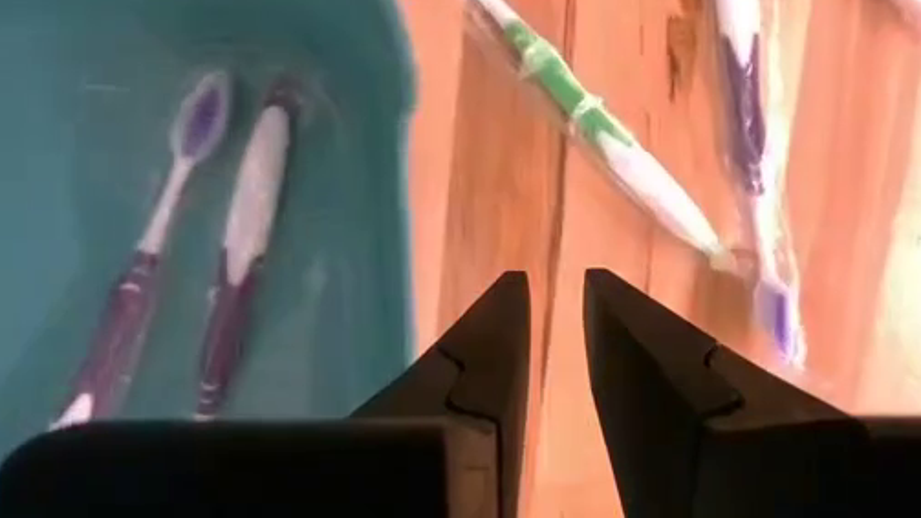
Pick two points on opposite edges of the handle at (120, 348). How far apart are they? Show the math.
Physical size: about 1.6 cm
Edges: (93, 337), (139, 356)
Apparent size = sqrt((139 - 93)^2 + (356 - 337)^2) = 50 px
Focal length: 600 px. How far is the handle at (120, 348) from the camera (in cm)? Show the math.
Depth = focal length * physical size / apparent size = 600 * 1.6 / 50 = 19.2 cm
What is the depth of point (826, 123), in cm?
23.2
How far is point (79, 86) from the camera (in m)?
0.193
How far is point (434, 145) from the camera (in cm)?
21.3
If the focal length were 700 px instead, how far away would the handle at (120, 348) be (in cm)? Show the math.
Depth = focal length * physical size / apparent size = 700 * 1.6 / 50 = 22.4 cm
